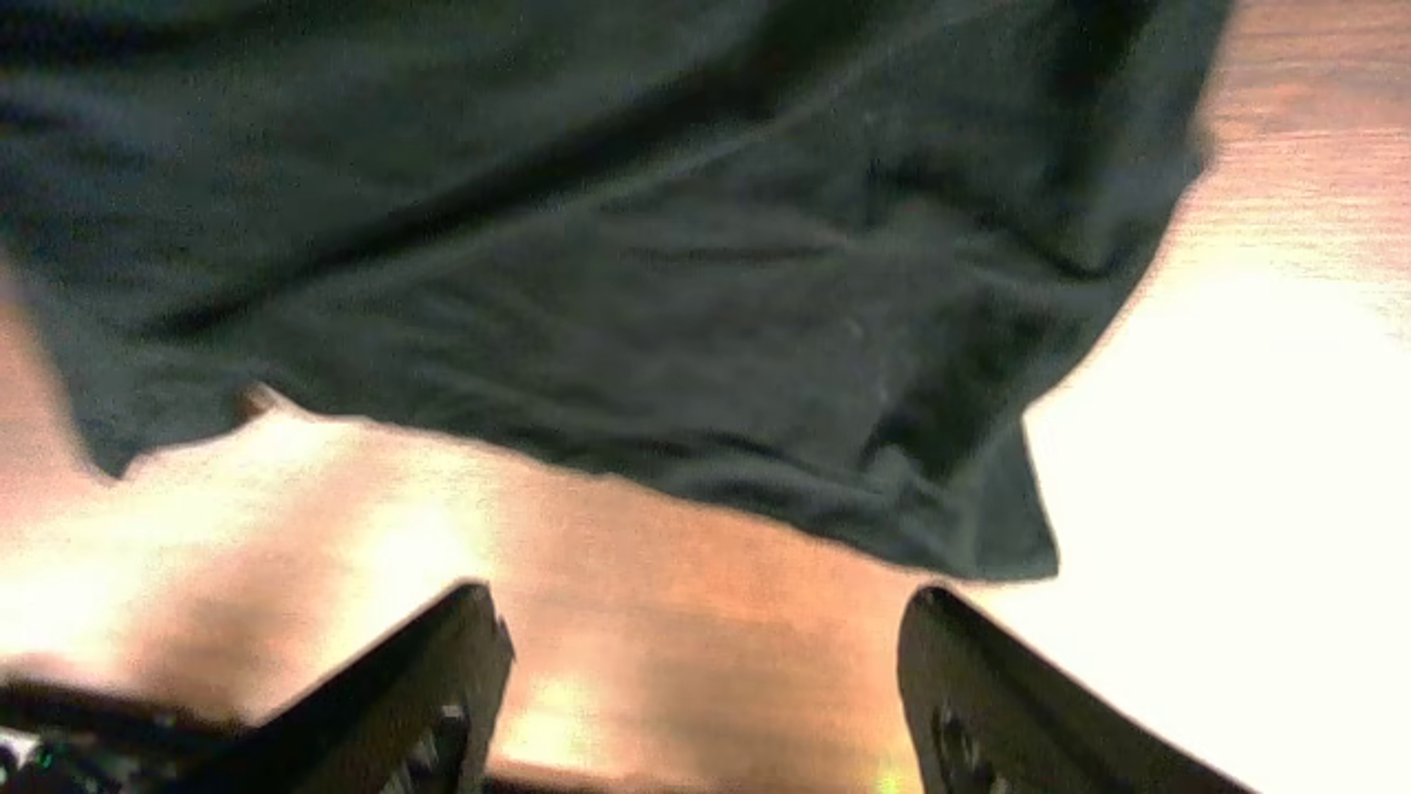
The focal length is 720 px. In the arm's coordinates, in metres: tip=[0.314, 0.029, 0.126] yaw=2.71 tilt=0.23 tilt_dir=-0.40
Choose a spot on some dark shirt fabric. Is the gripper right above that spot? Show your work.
Dark shirt fabric: pixel (697, 245)
Going straight down, the gripper lands at: (809, 318)
Offset right in the picture ≈ -0.035 m
Offset up in the picture ≈ 0.021 m
Picture right, in the arm's axes = (cos(yaw), sin(yaw)) = (cos(2.71), sin(2.71)) = (-0.908, 0.418)
Picture up, in the arm's axes = (-sin(yaw), cos(yaw)) = (-0.418, -0.908)
Move = offset right · picture right + offset up · picture up = -0.035 · (-0.908, 0.418) + 0.021 · (-0.418, -0.908) = (0.023, -0.034) m
Target = tip + move = (0.314, 0.029) + (0.023, -0.034) = (0.337, -0.005) m
Length of the move = √(0.023² + (-0.034)²) = 0.041 m
Lined up (within 0.02 m)? 0.041 ≥ 0.02, so no
